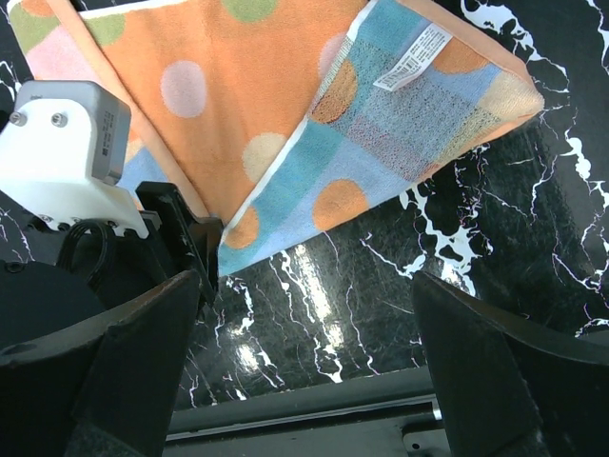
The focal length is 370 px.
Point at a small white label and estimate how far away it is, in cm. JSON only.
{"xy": [434, 37], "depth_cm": 22.1}
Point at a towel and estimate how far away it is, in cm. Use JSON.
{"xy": [284, 166], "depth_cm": 29.0}
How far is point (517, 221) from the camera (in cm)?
26.2
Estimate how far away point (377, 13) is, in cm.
23.0
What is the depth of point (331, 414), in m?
0.36
